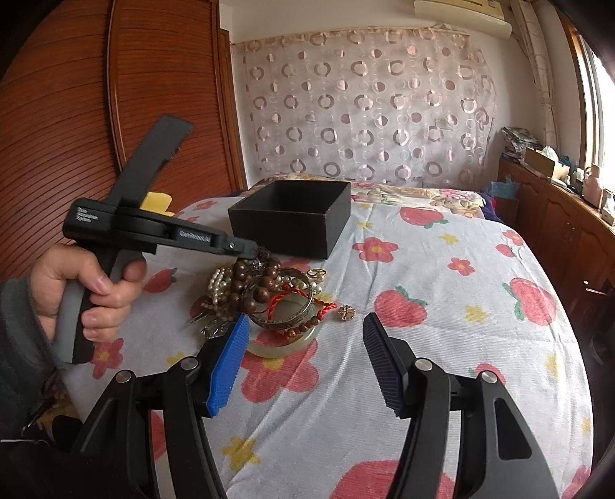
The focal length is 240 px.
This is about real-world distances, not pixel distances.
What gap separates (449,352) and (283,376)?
0.128 metres

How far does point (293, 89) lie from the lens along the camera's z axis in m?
1.729

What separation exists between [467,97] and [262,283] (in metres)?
2.193

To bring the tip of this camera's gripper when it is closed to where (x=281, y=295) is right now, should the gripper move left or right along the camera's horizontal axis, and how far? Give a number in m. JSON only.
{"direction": "left", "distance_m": 0.023}

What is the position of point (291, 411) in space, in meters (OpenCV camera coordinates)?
(-0.009, 0.099, 0.130)

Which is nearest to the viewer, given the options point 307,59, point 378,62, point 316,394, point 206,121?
point 316,394

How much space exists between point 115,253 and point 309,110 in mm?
2147

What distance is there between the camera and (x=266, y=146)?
83.07 inches

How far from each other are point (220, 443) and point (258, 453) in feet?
0.086

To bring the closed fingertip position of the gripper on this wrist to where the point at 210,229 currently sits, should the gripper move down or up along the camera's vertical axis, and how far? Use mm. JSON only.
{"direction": "up", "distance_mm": 56}

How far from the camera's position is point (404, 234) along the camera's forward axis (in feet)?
0.995

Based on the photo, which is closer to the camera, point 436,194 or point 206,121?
point 206,121

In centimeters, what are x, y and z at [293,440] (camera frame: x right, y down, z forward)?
(-0.8, 11.0, 11.2)

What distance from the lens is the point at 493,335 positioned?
0.150 meters

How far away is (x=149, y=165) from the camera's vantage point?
5.05 inches

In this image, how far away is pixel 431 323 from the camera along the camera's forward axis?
0.176 metres

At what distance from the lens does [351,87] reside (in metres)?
1.589

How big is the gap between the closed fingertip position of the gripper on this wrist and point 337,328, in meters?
0.066

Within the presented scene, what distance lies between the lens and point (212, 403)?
0.061 meters

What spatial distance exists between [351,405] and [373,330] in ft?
0.232

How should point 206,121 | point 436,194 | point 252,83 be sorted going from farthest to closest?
1. point 252,83
2. point 436,194
3. point 206,121

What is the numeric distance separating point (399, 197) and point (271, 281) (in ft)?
3.756

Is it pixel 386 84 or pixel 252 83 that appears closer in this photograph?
pixel 386 84

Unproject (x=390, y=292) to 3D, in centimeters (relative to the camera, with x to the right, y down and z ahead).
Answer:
(8.0, 3.2, 21.4)

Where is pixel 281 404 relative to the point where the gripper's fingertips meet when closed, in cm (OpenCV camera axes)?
(-1.7, 6.0, 0.6)

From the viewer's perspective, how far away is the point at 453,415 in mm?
107

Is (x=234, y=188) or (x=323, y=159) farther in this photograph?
(x=323, y=159)
